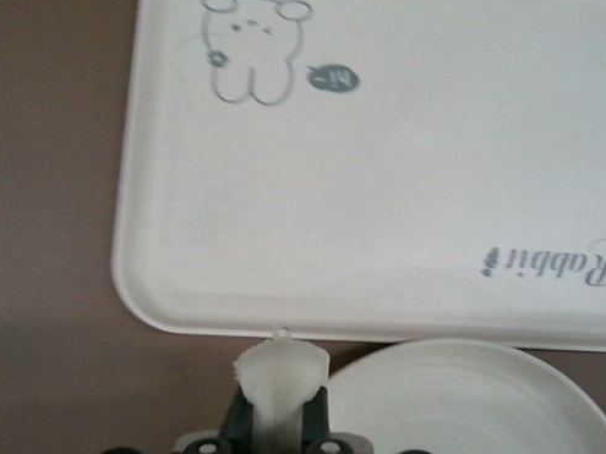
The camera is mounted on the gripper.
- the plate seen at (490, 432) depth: 9.4 inches.
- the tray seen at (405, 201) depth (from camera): 10.1 inches.
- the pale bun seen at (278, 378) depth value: 5.7 inches.
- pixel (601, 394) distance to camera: 9.9 inches.
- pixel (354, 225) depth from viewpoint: 9.9 inches.
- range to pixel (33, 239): 9.3 inches.
